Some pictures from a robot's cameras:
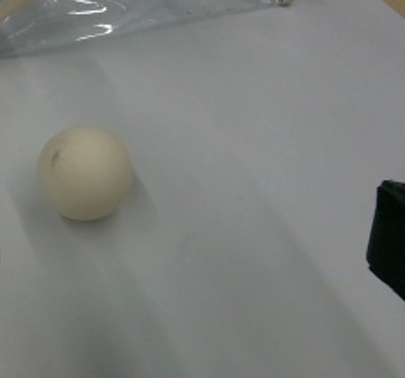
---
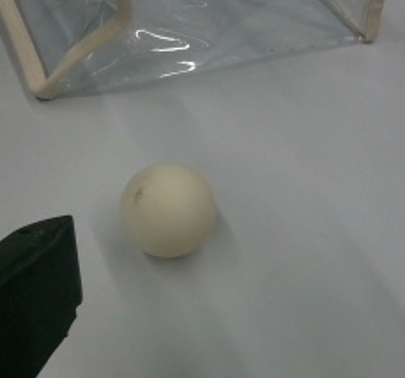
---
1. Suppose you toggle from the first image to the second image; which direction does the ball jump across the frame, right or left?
right
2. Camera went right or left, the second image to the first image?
right
